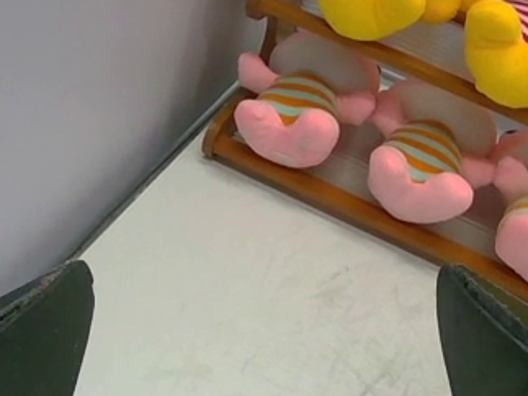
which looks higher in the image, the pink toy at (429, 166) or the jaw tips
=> The pink toy at (429, 166) is higher in the image.
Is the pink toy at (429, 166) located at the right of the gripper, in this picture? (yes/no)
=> yes
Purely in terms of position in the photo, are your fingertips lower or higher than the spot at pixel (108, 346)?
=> In the photo, the fingertips appear higher than the spot at pixel (108, 346).
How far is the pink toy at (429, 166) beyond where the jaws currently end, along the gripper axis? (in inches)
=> Around 11.6 inches to go.
